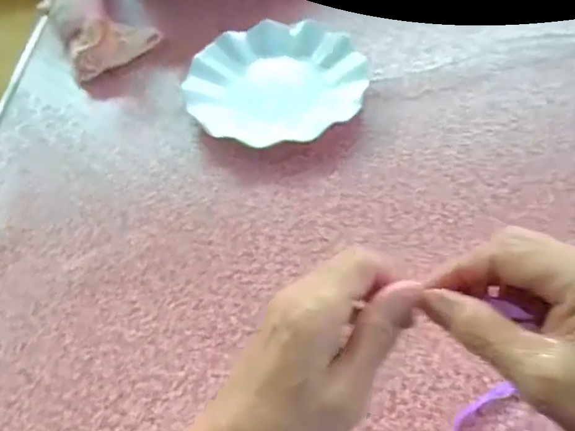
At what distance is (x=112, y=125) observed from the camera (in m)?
0.513

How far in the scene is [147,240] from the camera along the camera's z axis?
430 mm

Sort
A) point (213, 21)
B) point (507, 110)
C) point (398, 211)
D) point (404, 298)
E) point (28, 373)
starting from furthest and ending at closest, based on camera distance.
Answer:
point (213, 21)
point (507, 110)
point (398, 211)
point (28, 373)
point (404, 298)

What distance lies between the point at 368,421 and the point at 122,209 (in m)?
0.280

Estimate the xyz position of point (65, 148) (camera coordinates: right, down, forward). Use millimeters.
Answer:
(-225, -68, 500)

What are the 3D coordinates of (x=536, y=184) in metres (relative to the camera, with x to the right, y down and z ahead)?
(0.221, -0.027, 0.435)

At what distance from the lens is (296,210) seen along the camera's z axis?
43.5cm

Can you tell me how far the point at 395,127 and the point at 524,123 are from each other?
0.405 feet

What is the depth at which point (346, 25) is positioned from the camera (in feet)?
1.885

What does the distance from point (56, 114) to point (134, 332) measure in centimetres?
27.7

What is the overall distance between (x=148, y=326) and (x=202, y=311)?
0.043 meters

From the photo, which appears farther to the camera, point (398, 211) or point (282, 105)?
point (282, 105)

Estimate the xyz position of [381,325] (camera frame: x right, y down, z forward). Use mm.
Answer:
(45, 53, 235)

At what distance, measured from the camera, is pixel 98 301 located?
39.9 centimetres

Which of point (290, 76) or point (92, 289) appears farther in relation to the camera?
point (290, 76)

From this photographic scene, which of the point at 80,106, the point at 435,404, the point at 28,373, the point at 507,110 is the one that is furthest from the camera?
the point at 80,106

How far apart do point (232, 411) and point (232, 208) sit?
0.787ft

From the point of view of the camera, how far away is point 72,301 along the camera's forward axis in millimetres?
402

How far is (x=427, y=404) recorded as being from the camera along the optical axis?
334 mm

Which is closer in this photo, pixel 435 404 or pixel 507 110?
pixel 435 404

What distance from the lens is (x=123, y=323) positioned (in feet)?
1.266

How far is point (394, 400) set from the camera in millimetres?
337

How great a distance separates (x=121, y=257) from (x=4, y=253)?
10.5 cm
